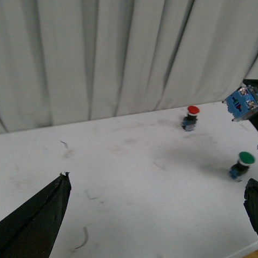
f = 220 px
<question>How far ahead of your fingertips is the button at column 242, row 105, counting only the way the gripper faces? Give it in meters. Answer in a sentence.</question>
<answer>Looking down the gripper's axis, the fingertips are behind the button at column 242, row 105 by 0.144 meters.</answer>
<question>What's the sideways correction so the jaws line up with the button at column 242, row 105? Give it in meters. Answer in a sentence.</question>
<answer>The sideways correction needed to align the end effector with the button at column 242, row 105 is 0.111 meters right.</answer>
